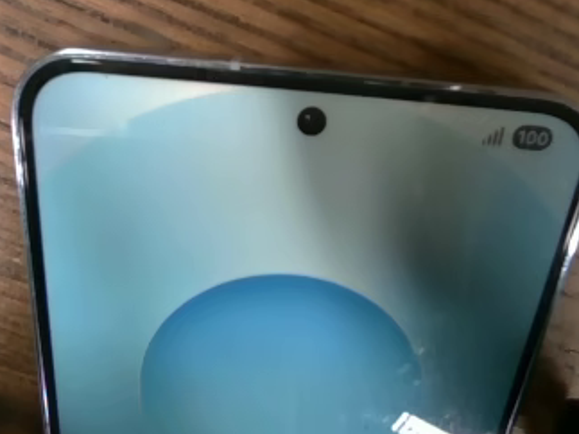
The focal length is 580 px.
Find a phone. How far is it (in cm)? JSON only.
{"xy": [303, 226], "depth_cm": 7.9}
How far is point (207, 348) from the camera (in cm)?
8.7
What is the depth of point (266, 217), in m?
0.078
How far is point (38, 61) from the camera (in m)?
0.073
